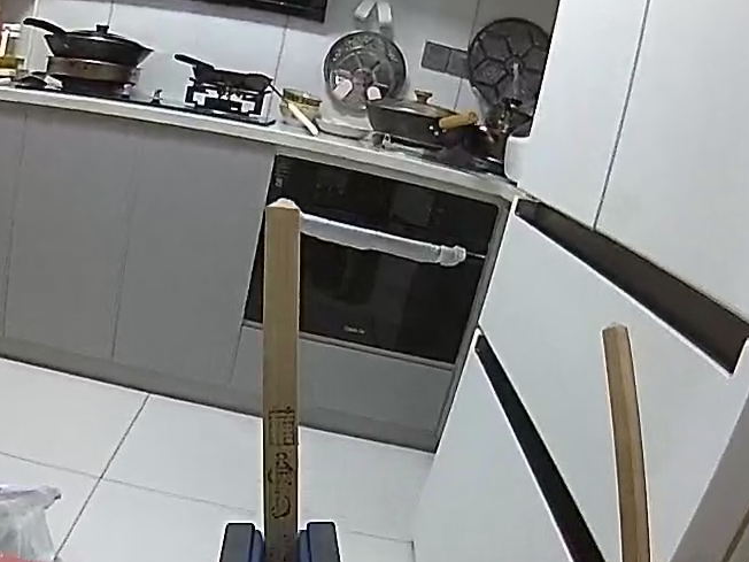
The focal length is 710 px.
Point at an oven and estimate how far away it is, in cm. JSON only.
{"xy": [392, 305], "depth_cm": 183.5}
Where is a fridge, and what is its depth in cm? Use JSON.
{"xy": [711, 128], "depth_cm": 57.2}
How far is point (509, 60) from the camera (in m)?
2.04
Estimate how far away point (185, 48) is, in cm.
210.3
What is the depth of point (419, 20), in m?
2.03
